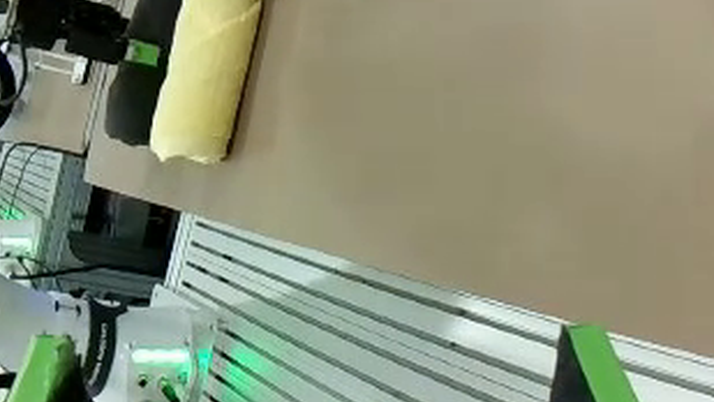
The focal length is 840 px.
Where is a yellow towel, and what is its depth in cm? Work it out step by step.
Pixel: (197, 107)
Endpoints: (172, 45), (248, 62)
Apparent span = √((248 - 172)² + (62 - 45)²) = 78 px
Physical span ≈ 7.6 cm
Depth = focal length × physical span / apparent span = 840 × 7.6 / 78 = 81.8 cm
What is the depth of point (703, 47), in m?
0.381
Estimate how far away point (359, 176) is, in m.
0.610
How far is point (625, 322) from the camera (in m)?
0.385
